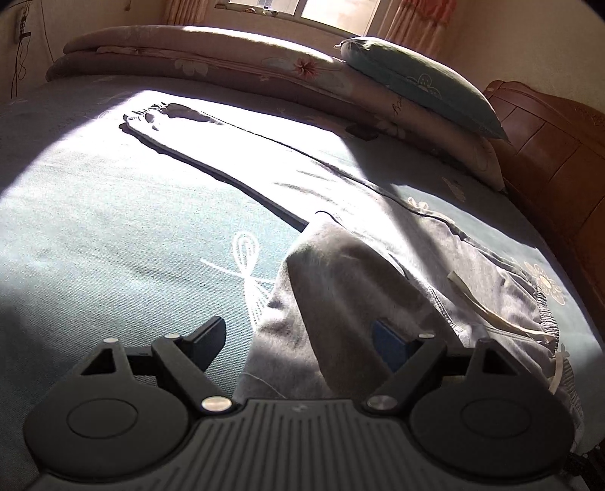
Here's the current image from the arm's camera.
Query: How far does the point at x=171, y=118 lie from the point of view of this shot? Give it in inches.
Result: 18.1in
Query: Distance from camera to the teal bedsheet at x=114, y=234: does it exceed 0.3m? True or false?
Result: False
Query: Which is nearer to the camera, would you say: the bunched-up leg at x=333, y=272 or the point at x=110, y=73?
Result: The bunched-up leg at x=333, y=272
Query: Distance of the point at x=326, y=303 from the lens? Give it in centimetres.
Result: 21.0cm
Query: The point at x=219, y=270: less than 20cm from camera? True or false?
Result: False
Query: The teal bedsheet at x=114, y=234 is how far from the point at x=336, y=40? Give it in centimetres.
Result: 236.0cm
